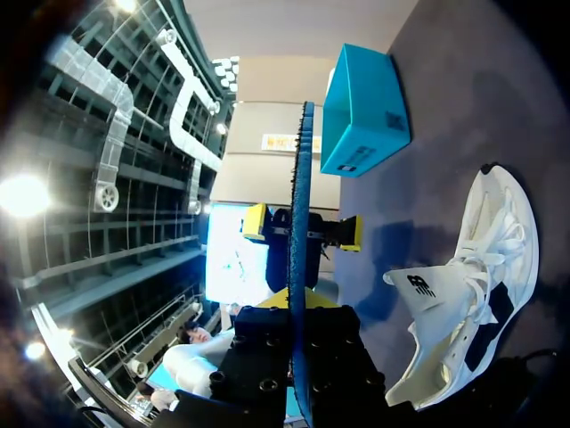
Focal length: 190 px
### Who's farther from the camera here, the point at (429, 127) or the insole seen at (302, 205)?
The point at (429, 127)

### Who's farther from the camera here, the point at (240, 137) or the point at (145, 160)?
The point at (145, 160)

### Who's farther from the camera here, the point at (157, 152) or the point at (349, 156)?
The point at (157, 152)

